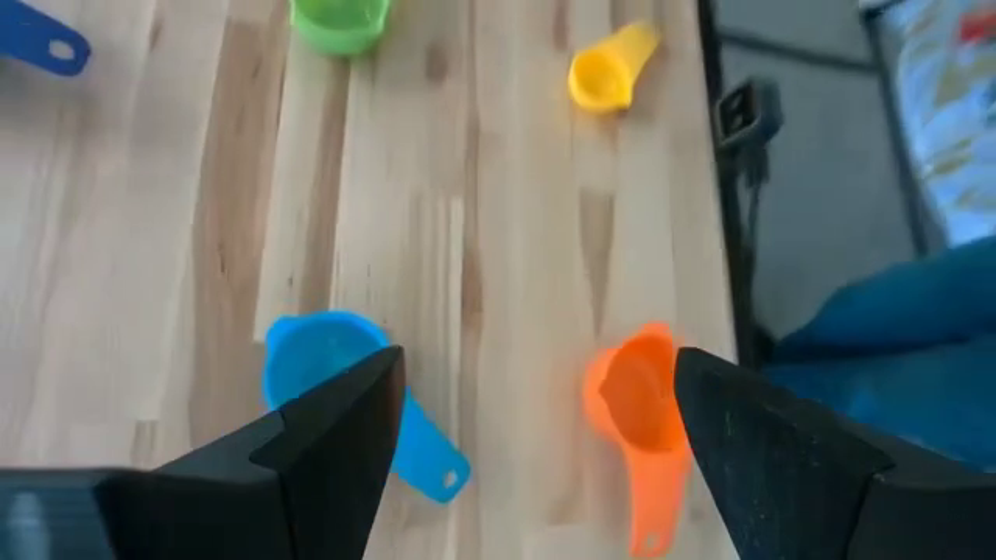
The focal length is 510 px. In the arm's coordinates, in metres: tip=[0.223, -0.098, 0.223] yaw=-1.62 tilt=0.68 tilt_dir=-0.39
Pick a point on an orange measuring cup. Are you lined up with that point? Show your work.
Orange measuring cup: pixel (638, 419)
Going straight down, the gripper lands at: (424, 413)
Error right in the image ≈ 0.139 m
Error up in the image ≈ -0.004 m
Image right, in the arm's axes = (cos(yaw), sin(yaw)) = (cos(-1.62), sin(-1.62)) = (-0.049, -0.999)
Image up, in the arm's axes = (-sin(yaw), cos(yaw)) = (0.999, -0.049)
Move = error right × image right + error up × image up = 0.139 × (-0.049, -0.999) + (-0.004) × (0.999, -0.049) = (-0.011, -0.139) m
Target = tip + move = (0.223, -0.098) + (-0.011, -0.139) = (0.212, -0.237) m
Distance to move = √((-0.011)² + (-0.139)²) = 0.139 m
Lined up (within 0.02 m)? 0.139 ≥ 0.02, so no
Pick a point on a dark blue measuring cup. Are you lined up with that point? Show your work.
Dark blue measuring cup: pixel (44, 44)
Going straight down, the gripper lands at: (424, 413)
Error right in the image ≈ -0.226 m
Error up in the image ≈ 0.196 m
Image right, in the arm's axes = (cos(yaw), sin(yaw)) = (cos(-1.62), sin(-1.62)) = (-0.049, -0.999)
Image up, in the arm's axes = (-sin(yaw), cos(yaw)) = (0.999, -0.049)
Move = error right × image right + error up × image up = -0.226 × (-0.049, -0.999) + 0.196 × (0.999, -0.049) = (0.207, 0.216) m
Target = tip + move = (0.223, -0.098) + (0.207, 0.216) = (0.430, 0.118) m
Distance to move = √(0.207² + 0.216²) = 0.299 m
Lined up (within 0.02 m)? 0.299 ≥ 0.02, so no
